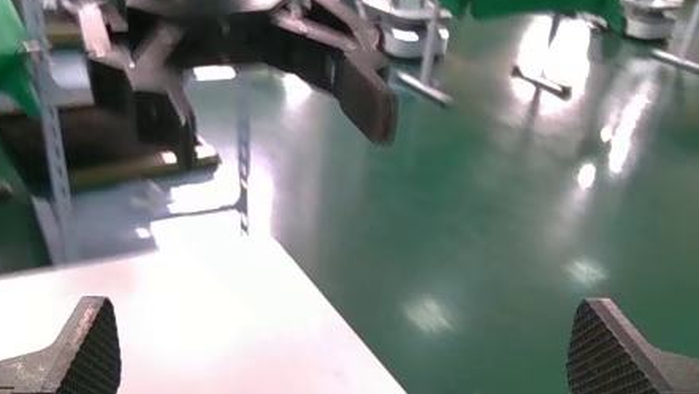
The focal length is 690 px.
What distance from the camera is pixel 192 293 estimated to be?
95.3 centimetres

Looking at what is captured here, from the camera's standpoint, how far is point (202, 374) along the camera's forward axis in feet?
2.683

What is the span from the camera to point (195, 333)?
2.895ft

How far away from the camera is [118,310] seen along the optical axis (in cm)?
90.7

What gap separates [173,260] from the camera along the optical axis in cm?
101.9

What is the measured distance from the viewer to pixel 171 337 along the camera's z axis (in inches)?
34.23

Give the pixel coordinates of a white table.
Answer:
(127, 347)
